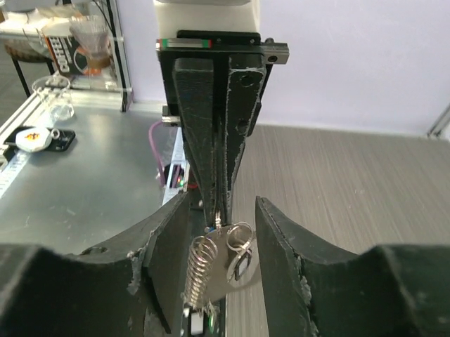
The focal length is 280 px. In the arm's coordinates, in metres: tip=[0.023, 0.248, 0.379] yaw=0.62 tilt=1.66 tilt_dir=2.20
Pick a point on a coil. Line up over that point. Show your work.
Coil: at (204, 252)
Where the gripper would land: (213, 269)
Gap right in the image ~ -0.008 m
Gap up in the image ~ 0.007 m
Image right, in the arm's axes = (cos(yaw), sin(yaw)) = (cos(0.62), sin(0.62)) = (0.814, 0.581)
Image up, in the arm's axes = (-sin(yaw), cos(yaw)) = (-0.581, 0.814)
Move = gap right * image right + gap up * image up = -0.008 * (0.814, 0.581) + 0.007 * (-0.581, 0.814) = (-0.011, 0.001) m
Goal = tip + move = (0.023, 0.248) + (-0.011, 0.001) = (0.012, 0.249) m
Length of the move = sqrt((-0.011)**2 + 0.001**2) = 0.011 m
Lined up already (within 0.02 m)? 0.011 < 0.02, so yes
